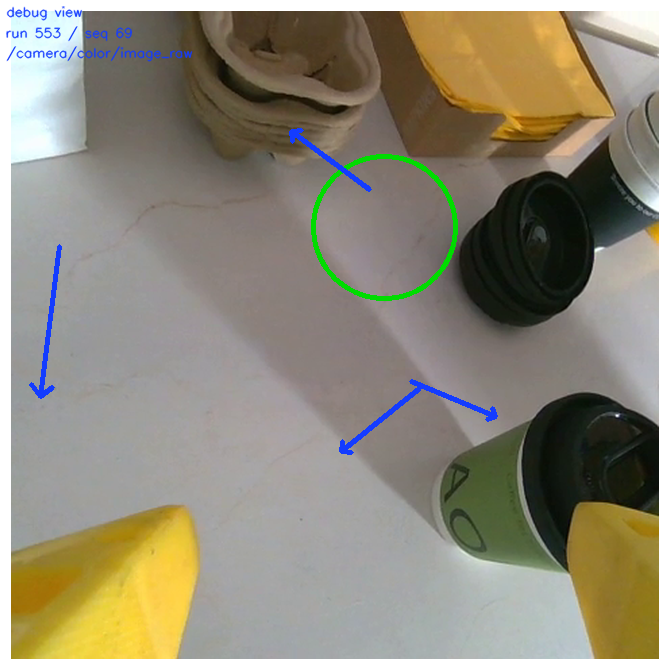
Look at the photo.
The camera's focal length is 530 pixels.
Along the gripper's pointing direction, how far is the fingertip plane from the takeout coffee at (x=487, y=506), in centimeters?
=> 12.6 cm
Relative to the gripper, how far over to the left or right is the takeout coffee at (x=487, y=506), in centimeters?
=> 5.3 cm to the right
